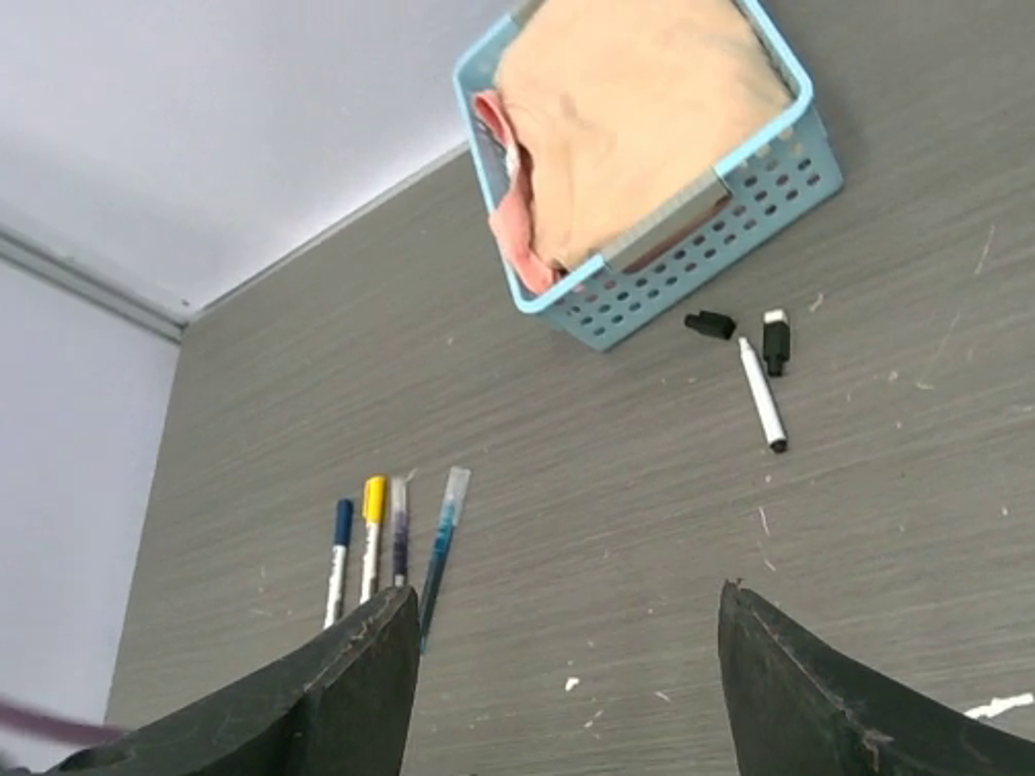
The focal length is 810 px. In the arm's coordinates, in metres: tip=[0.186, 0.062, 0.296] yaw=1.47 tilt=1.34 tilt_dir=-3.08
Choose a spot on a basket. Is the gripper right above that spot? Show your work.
Basket: at (782, 173)
Spot straight below the gripper: (933, 753)
Error right in the image ≈ -0.015 m
Error up in the image ≈ 0.317 m
Image right, in the arm's axes = (cos(yaw), sin(yaw)) = (cos(1.47), sin(1.47)) = (0.101, 0.995)
Image up, in the arm's axes = (-sin(yaw), cos(yaw)) = (-0.995, 0.101)
Move = error right * image right + error up * image up = -0.015 * (0.101, 0.995) + 0.317 * (-0.995, 0.101) = (-0.317, 0.017) m
New position = tip + move = (0.186, 0.062) + (-0.317, 0.017) = (-0.131, 0.079) m
Distance to move = sqrt((-0.317)^2 + 0.017^2) = 0.317 m
Lined up (within 0.02 m)? 0.317 >= 0.02, so no
